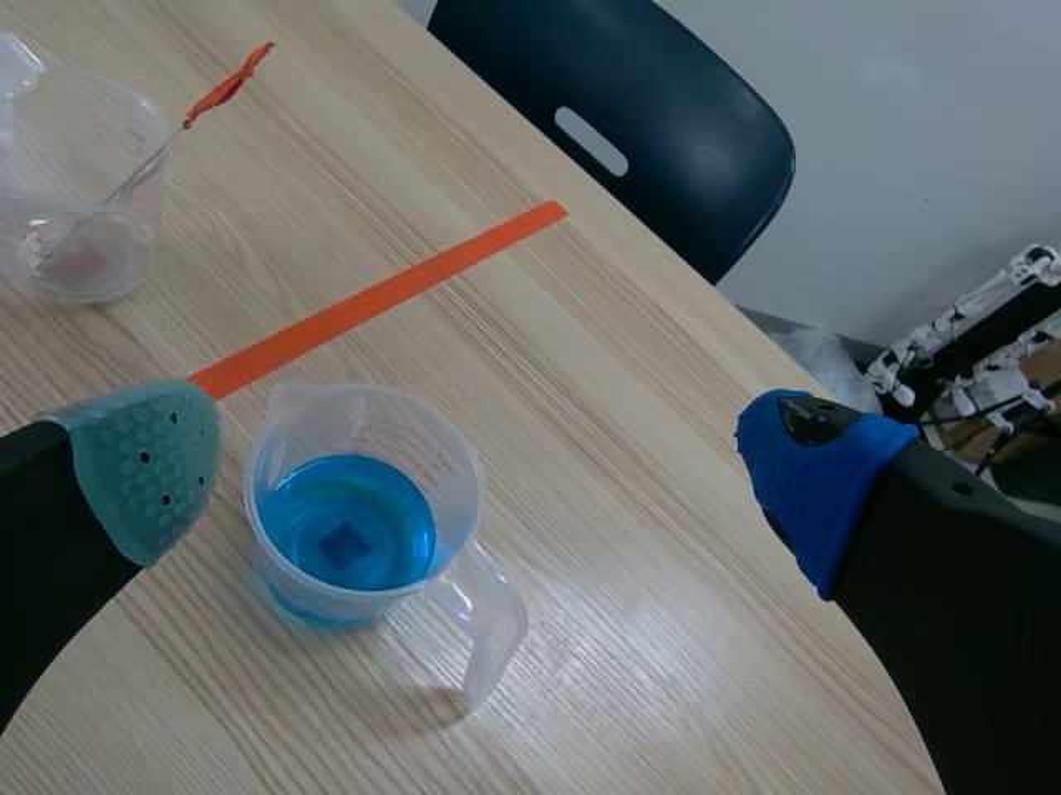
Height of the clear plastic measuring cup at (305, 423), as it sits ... 0.087 m
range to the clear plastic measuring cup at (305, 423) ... 0.277 m
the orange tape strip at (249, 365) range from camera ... 0.358 m
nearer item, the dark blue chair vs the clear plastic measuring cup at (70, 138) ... the clear plastic measuring cup
